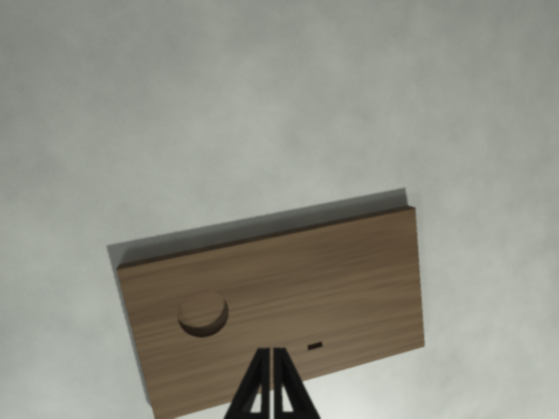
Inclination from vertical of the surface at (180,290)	90 deg
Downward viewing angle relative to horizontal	74 deg
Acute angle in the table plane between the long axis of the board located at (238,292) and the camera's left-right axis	9 deg
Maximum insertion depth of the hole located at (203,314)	0.4cm
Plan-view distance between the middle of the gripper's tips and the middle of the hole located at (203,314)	3.9cm
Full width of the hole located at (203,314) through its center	3.0cm
